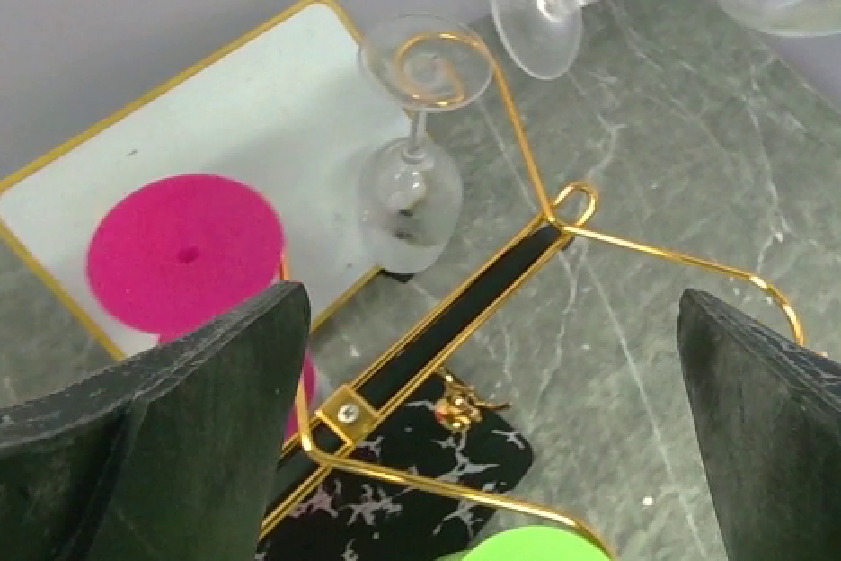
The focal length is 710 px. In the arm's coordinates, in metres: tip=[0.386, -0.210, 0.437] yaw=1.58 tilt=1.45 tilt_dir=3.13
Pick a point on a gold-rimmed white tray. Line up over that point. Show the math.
Gold-rimmed white tray: at (277, 114)
Where the gripper would land: (416, 555)
Offset right in the picture ~ -0.134 m
Offset up in the picture ~ 0.297 m
Picture right, in the arm's axes = (cos(yaw), sin(yaw)) = (cos(1.58), sin(1.58)) = (-0.009, 1.000)
Picture up, in the arm's axes = (-sin(yaw), cos(yaw)) = (-1.000, -0.009)
Move = offset right * picture right + offset up * picture up = -0.134 * (-0.009, 1.000) + 0.297 * (-1.000, -0.009) = (-0.296, -0.137) m
Goal = tip + move = (0.386, -0.210) + (-0.296, -0.137) = (0.090, -0.347) m
Length of the move = sqrt((-0.296)**2 + (-0.137)**2) = 0.326 m
Lined up to begin with (within 0.02 m)? 0.326 >= 0.02, so no
